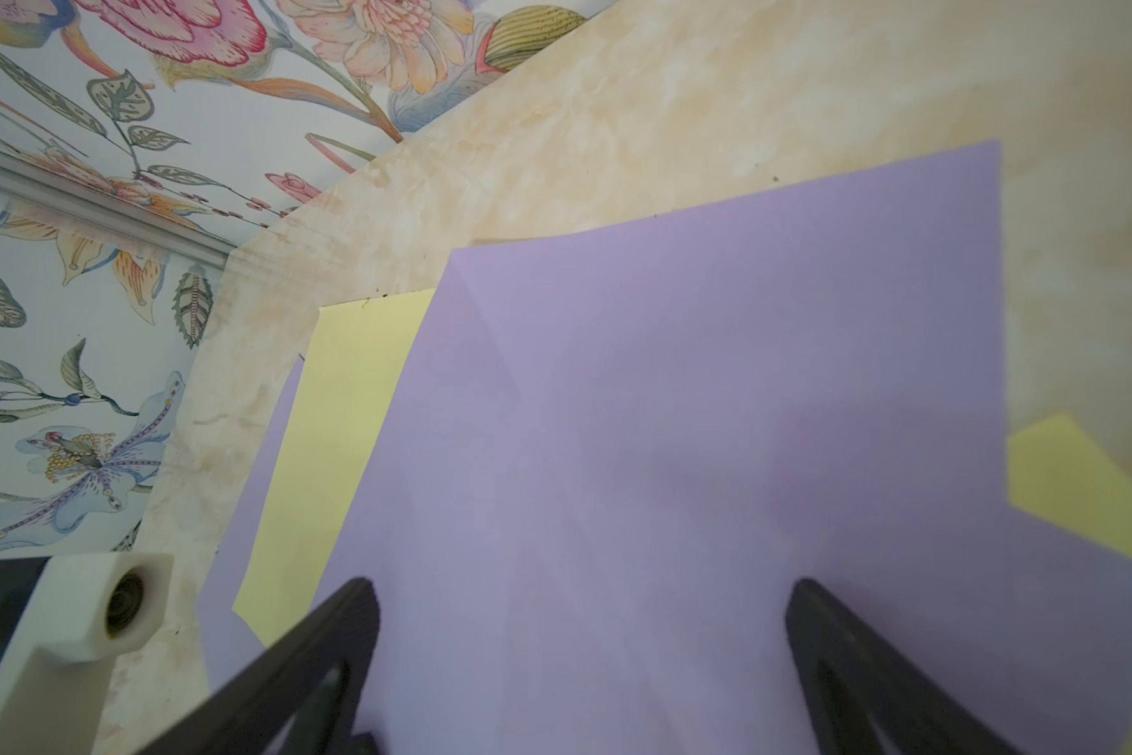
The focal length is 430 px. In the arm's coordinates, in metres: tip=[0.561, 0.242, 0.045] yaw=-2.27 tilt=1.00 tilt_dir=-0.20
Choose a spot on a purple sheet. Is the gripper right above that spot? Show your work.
Purple sheet: at (695, 409)
Where the gripper would land: (641, 601)
Offset right in the image ~ 0.020 m
Offset up in the image ~ 0.047 m
Image right, in the arm's axes = (cos(yaw), sin(yaw)) = (cos(-2.27), sin(-2.27)) = (-0.644, -0.765)
Image up, in the arm's axes = (-sin(yaw), cos(yaw)) = (0.765, -0.644)
Move = offset right * image right + offset up * image up = 0.020 * (-0.644, -0.765) + 0.047 * (0.765, -0.644) = (0.023, -0.046) m
Goal = tip + move = (0.561, 0.242) + (0.023, -0.046) = (0.584, 0.196) m
Distance to move = sqrt(0.023**2 + (-0.046)**2) = 0.051 m
Lined up (within 0.02 m)? 0.051 >= 0.02, so no
